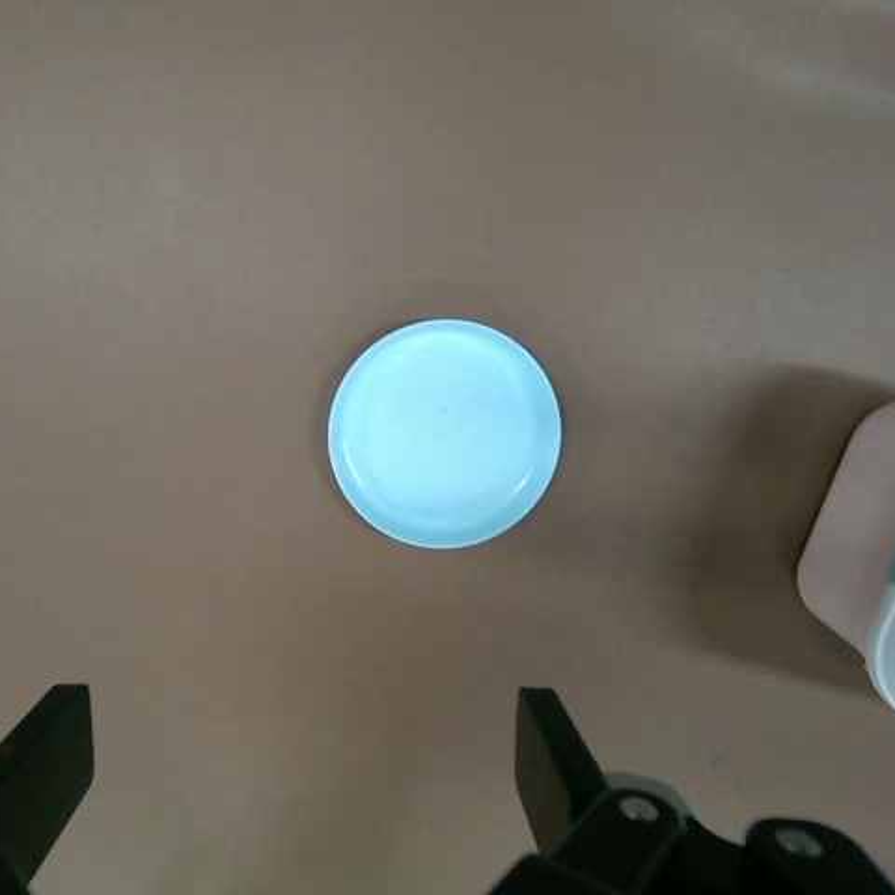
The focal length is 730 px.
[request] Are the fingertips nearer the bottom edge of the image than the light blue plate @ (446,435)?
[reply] Yes.
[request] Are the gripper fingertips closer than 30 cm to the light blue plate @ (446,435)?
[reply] No.
